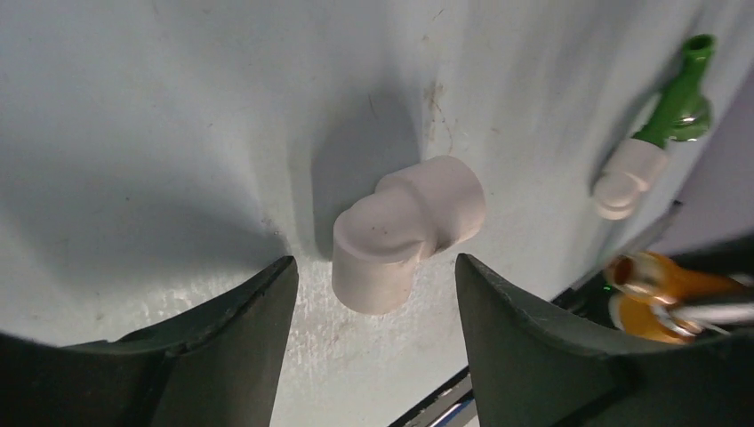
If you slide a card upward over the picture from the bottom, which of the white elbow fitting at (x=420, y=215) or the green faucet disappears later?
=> The green faucet
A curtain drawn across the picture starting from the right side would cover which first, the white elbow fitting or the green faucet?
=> The green faucet
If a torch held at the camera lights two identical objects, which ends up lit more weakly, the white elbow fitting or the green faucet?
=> The green faucet
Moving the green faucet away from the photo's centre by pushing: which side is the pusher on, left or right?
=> Left
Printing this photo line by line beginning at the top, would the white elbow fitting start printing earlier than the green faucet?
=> No
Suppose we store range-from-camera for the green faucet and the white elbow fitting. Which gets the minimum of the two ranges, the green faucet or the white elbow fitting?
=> The white elbow fitting
